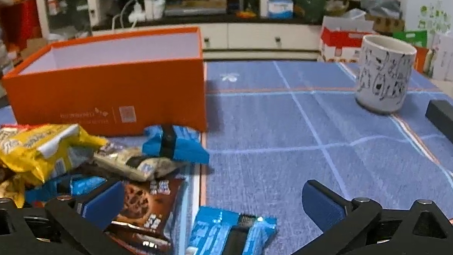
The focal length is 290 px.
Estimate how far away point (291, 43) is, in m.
1.582
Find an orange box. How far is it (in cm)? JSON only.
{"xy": [123, 82], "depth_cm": 33.5}
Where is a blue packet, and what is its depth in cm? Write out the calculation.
Position in the image: (178, 143)
Opposite edges: (147, 139), (203, 146)
Apparent size = √((203 - 147)² + (146 - 139)²) = 56 px
Actual size ≈ 6.0 cm
Depth = focal length × actual size / apparent size = 290 × 6.0 / 56 = 31.1 cm
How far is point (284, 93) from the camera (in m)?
0.478
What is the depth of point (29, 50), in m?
1.425
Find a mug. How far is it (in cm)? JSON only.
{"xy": [387, 58], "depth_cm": 36.0}
